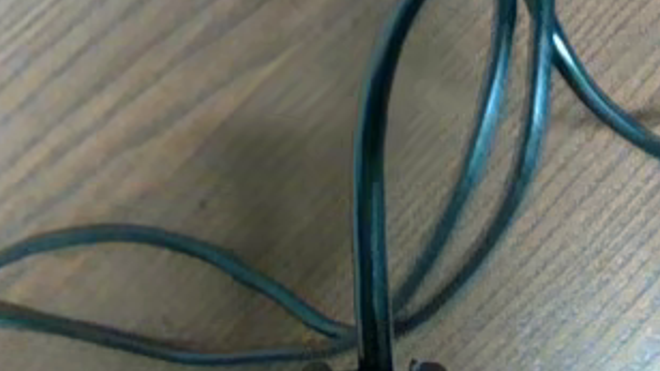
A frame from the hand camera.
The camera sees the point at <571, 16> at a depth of 0.218 metres.
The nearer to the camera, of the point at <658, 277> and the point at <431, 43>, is the point at <658, 277>.
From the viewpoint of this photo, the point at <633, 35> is 0.212 metres away.
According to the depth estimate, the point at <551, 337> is 0.199 metres from the camera.
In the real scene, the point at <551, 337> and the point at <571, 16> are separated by 0.101 metres, point to point.
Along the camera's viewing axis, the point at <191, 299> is 0.228 metres out.
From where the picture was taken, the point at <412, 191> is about 0.218 metres away.
